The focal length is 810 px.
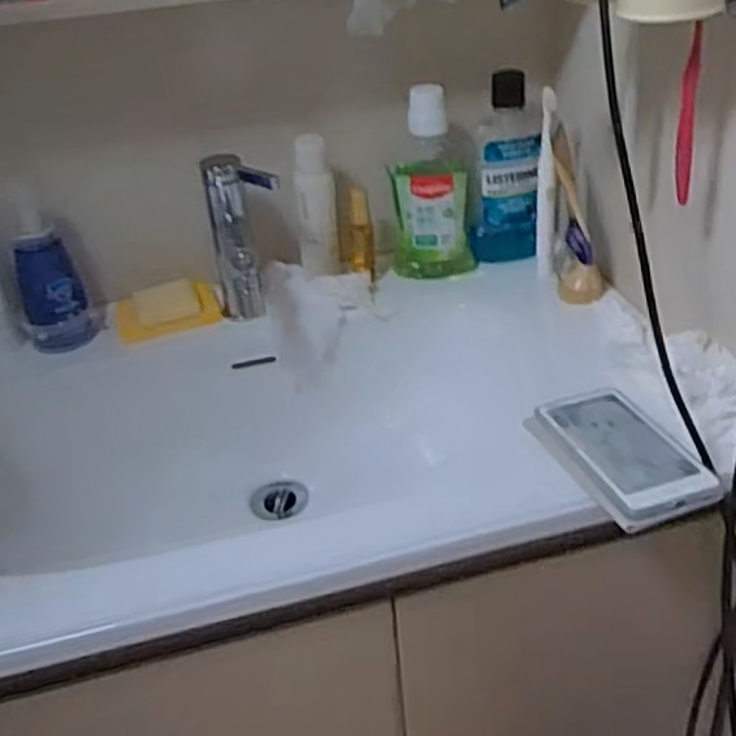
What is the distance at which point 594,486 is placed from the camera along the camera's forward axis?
0.641 m

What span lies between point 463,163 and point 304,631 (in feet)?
2.238

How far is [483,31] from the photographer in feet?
2.692

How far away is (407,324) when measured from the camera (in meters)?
0.927

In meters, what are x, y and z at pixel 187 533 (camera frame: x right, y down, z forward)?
(-0.186, 0.164, 0.873)

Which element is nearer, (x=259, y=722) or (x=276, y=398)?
(x=276, y=398)

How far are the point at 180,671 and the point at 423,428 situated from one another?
490 mm

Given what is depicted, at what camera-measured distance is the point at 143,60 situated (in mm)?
896

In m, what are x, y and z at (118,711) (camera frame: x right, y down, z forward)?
(-0.316, 0.426, 1.102)

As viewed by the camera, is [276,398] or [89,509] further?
[276,398]

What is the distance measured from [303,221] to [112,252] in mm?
225

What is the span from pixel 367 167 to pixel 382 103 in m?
0.075

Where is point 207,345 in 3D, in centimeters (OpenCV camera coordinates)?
(-17.9, -3.1, 91.3)

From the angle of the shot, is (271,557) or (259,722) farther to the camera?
(259,722)

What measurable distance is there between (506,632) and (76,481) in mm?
454

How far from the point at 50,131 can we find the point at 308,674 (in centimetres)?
78.7

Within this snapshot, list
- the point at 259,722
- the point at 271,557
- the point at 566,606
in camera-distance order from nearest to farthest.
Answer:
the point at 271,557
the point at 566,606
the point at 259,722

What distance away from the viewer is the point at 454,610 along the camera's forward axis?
84.8 cm

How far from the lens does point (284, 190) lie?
2.976ft

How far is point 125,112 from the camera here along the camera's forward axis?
90.4 centimetres

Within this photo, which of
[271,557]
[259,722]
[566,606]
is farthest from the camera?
[259,722]

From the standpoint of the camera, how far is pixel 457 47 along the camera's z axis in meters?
0.828

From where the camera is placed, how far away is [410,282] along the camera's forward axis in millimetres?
958
